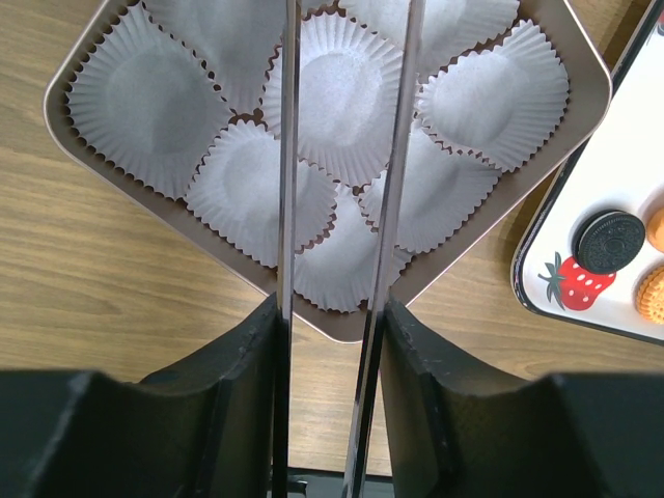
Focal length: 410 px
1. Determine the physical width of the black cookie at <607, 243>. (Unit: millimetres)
~46 mm.
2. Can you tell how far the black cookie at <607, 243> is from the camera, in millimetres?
~272 mm.
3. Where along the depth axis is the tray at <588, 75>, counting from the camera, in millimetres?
~187 mm.
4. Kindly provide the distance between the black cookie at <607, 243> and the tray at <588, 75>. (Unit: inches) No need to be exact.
~5 in.
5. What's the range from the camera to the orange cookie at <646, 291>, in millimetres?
~300 mm.
